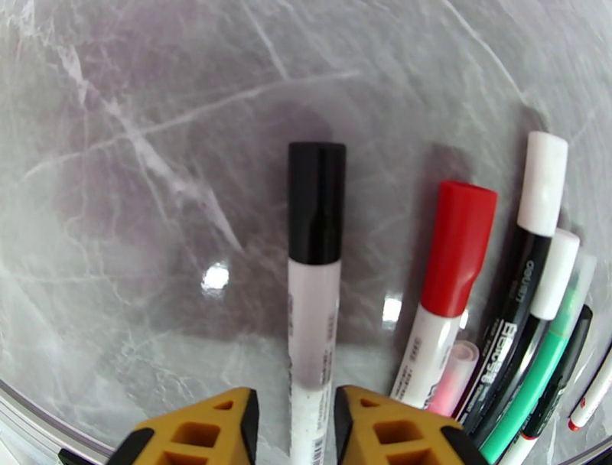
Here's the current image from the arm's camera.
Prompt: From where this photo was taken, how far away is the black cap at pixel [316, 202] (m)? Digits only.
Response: 0.077

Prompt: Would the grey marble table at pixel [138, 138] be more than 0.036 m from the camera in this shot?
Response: Yes

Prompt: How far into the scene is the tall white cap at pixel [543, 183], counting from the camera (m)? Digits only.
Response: 0.074

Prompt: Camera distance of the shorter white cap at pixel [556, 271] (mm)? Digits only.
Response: 82

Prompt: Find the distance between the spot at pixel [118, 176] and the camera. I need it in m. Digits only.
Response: 0.092

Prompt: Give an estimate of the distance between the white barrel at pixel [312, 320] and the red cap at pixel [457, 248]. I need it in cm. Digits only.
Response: 4.5

